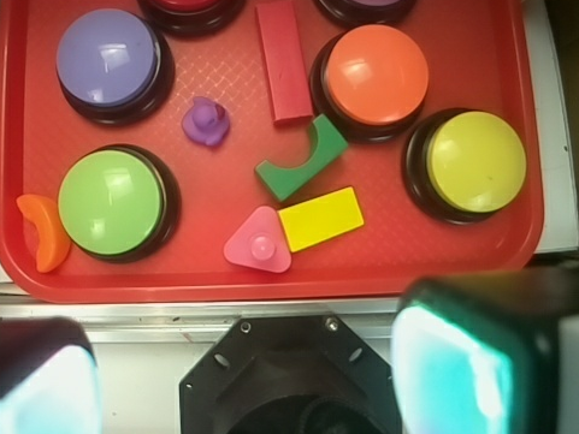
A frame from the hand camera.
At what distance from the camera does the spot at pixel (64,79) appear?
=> Around 0.255 meters.
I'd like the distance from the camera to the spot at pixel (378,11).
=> Around 0.289 meters.
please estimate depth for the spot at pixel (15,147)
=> Around 0.274 meters.
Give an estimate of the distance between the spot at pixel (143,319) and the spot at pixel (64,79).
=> Around 0.179 meters.
